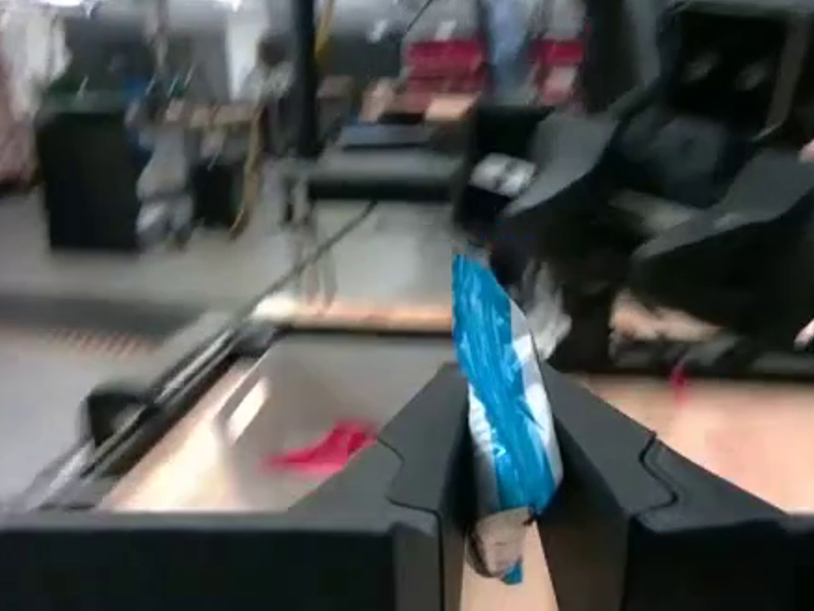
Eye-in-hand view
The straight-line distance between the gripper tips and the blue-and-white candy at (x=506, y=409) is 3.2 centimeters.
